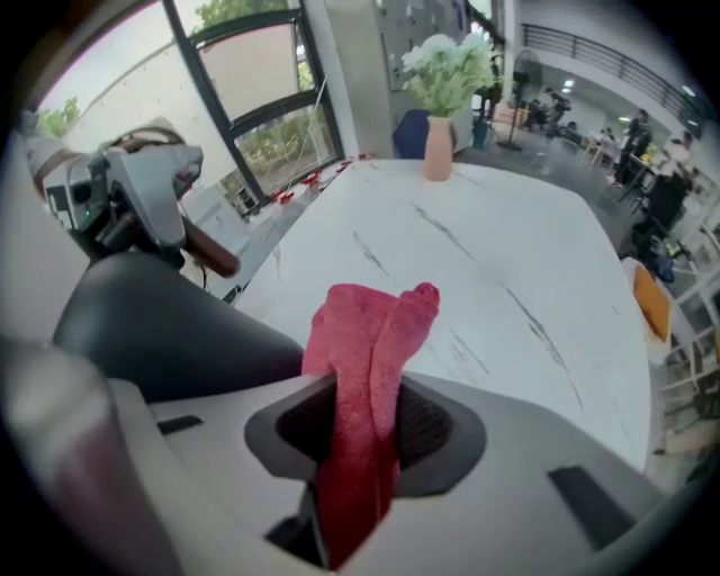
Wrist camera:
**Let me check the distance from the red cloth at (370, 372) to the surface at (335, 234). [cm]**
24.9 centimeters

**What depth would a depth sensor at the camera report for the red cloth at (370, 372) in cm?**
8.1 centimeters

**What's the distance from my viewpoint to the surface at (303, 200) in cm?**
108.5 centimeters

**Which one is deeper in the image, the surface at (374, 135) or the surface at (397, 222)?**
The surface at (374, 135)

**Work out how far the surface at (354, 345) is from the camera's viewpoint. [cm]**
9.0 centimeters

**Is the surface at (395, 131) more remote from the camera than the surface at (501, 187)? Answer yes or no.**
Yes

